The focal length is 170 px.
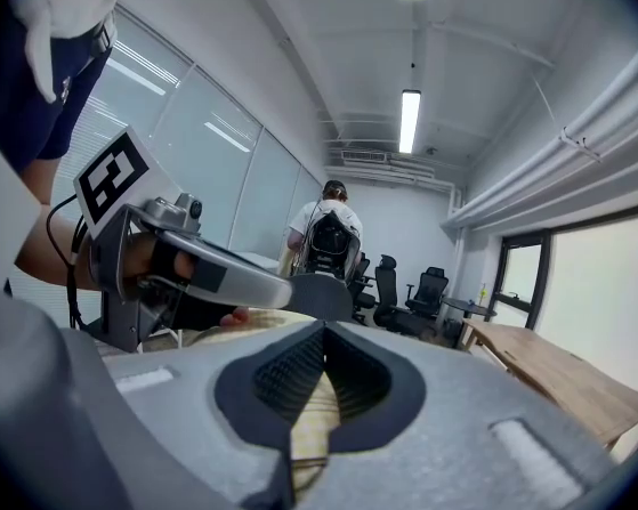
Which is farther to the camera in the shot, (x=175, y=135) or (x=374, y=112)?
(x=374, y=112)

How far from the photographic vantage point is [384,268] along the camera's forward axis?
218.8 cm

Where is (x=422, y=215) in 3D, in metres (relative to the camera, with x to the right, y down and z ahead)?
(2.271, -0.837, 3.378)

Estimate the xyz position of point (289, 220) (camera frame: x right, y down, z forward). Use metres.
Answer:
(-0.555, -0.633, 3.153)

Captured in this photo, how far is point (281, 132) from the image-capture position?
223.3 centimetres

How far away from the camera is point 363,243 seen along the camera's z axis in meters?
3.846

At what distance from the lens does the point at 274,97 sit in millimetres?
1848

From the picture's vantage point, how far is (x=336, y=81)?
190.9 centimetres

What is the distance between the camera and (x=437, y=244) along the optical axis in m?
3.263

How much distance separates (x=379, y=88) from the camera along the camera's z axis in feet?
6.046

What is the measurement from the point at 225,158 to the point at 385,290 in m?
2.451

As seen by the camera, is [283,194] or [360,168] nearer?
[283,194]

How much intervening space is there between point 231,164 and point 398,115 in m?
2.826

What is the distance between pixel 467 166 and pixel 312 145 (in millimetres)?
3331

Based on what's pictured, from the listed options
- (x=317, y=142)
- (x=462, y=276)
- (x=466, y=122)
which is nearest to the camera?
(x=466, y=122)

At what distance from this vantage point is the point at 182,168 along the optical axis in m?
1.257

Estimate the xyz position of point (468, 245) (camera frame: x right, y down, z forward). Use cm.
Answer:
(295.1, -11.6, 279.5)

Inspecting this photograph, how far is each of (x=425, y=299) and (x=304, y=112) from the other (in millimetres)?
4152

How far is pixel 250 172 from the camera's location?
202.1 centimetres

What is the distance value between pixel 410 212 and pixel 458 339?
8.619 feet

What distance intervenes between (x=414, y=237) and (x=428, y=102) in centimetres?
258.5

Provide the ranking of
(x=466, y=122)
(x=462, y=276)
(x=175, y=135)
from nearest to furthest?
(x=175, y=135)
(x=466, y=122)
(x=462, y=276)
